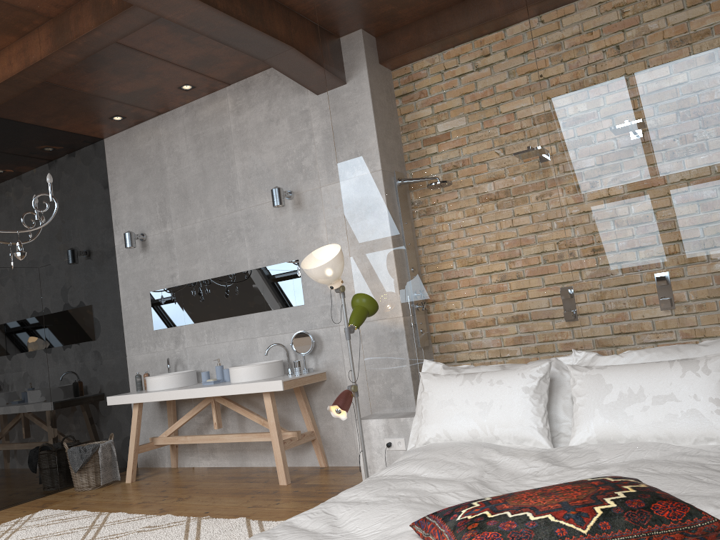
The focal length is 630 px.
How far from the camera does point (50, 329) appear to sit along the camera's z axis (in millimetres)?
5738

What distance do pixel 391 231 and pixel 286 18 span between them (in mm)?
1707

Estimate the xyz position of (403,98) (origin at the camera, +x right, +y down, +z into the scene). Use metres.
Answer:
(0.28, -1.09, 4.03)

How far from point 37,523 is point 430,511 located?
11.7 feet

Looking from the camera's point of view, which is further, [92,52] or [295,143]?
[295,143]

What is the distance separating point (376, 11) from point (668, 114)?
1.94m

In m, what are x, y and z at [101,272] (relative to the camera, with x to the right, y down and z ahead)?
(-2.57, 0.02, 6.29)

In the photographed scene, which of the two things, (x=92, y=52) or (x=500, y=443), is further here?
(x=92, y=52)

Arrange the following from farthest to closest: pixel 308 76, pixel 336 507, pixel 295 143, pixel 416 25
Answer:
1. pixel 295 143
2. pixel 308 76
3. pixel 416 25
4. pixel 336 507

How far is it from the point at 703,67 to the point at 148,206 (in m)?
4.89

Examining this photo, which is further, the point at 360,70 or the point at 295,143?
the point at 295,143

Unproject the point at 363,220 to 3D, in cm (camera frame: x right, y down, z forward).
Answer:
(2, -33, 419)

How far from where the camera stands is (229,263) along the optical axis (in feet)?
18.5

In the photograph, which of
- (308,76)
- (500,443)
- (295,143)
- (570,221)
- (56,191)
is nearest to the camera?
(500,443)

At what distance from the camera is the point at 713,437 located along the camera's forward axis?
2.56 meters

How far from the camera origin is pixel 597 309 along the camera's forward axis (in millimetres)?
3410

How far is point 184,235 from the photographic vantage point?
5952mm

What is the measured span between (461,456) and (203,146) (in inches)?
159

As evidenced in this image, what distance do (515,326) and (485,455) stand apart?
1.01m

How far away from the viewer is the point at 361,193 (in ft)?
13.8

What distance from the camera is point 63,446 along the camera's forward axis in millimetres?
5659

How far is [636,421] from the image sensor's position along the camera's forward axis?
2711 mm

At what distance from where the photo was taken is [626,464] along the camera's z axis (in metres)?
2.37
